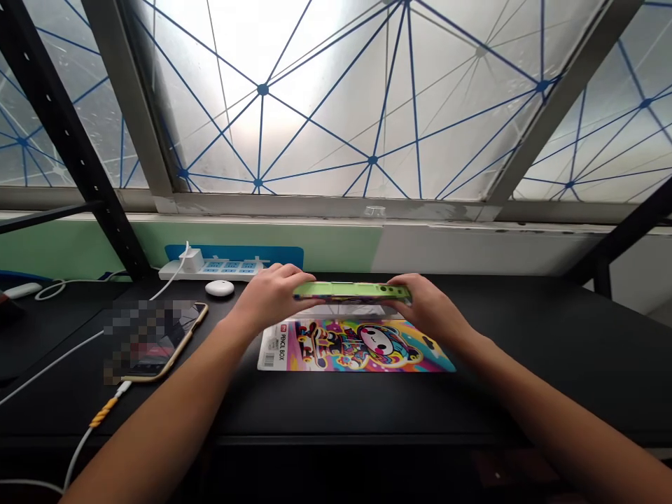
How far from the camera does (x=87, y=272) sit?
0.490m

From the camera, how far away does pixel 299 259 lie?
566 millimetres

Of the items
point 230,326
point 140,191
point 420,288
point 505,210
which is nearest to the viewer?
point 230,326

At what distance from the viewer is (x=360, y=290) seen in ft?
1.199

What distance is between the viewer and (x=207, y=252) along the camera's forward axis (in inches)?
20.51

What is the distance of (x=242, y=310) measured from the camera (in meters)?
0.269

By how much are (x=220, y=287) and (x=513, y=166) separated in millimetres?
755

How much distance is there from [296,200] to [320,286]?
1.069ft

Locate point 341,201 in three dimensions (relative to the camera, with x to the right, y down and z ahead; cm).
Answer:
(1.1, -17.2, 57.2)

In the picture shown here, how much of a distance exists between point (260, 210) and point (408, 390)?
53.1 centimetres

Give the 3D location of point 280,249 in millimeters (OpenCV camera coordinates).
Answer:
(-141, -10, 551)

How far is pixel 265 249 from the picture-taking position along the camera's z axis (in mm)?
550

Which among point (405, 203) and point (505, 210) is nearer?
point (405, 203)

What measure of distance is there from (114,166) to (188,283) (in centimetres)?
41.8

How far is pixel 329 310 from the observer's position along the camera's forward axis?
0.741 meters

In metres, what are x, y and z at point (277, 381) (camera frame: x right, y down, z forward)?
(-0.084, 0.247, 0.311)

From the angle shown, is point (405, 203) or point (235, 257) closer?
point (235, 257)

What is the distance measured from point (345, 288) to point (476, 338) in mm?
180

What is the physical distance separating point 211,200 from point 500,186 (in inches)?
28.01

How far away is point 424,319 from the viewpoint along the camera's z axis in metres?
0.335

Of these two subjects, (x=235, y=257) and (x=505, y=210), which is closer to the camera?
(x=235, y=257)

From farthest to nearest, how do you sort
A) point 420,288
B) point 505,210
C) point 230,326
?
1. point 505,210
2. point 420,288
3. point 230,326

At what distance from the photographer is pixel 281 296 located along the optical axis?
0.286 meters
